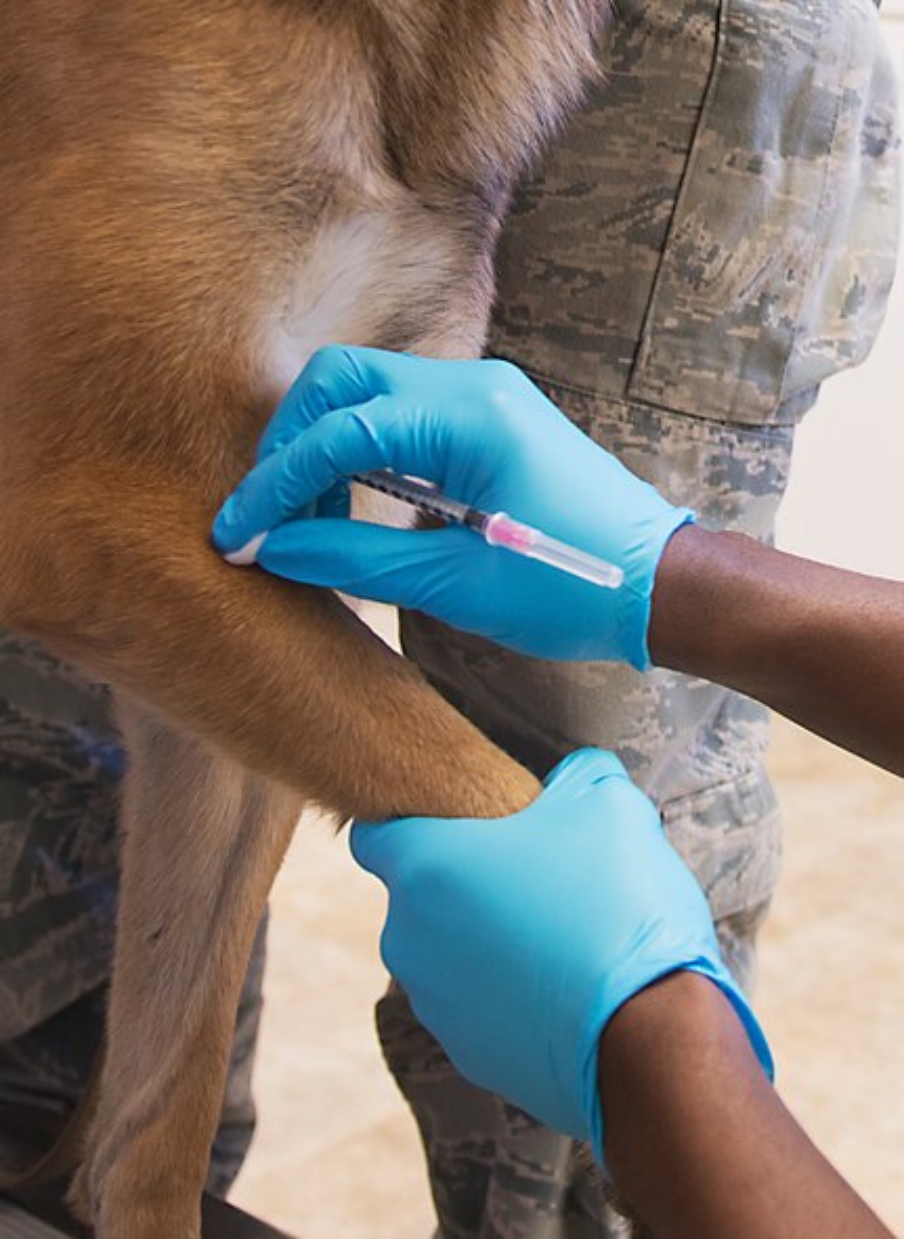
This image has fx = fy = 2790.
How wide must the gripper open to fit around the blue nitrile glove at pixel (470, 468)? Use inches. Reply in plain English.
The real-world width of the blue nitrile glove at pixel (470, 468) is close to 3.8 in.
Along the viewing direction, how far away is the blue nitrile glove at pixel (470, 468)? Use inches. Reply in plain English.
The camera sees the blue nitrile glove at pixel (470, 468) at a depth of 41.5 in.
